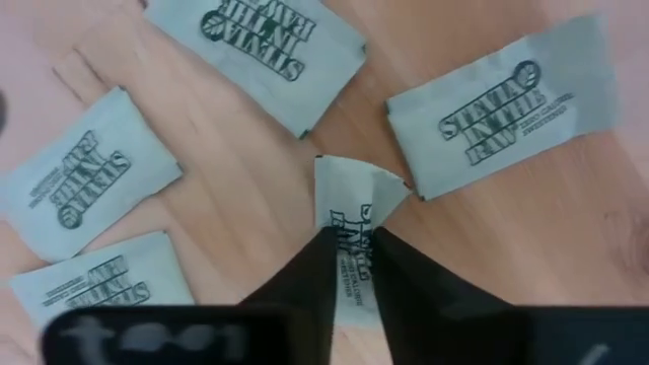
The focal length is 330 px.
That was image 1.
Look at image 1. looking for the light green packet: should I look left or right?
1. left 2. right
2

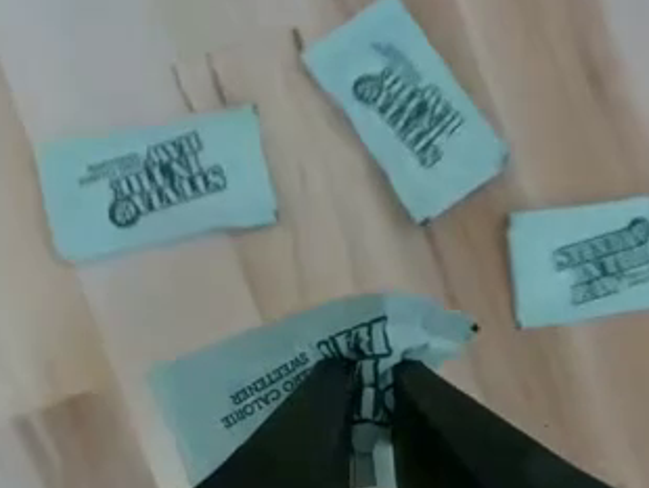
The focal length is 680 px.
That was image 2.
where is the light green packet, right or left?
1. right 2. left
1

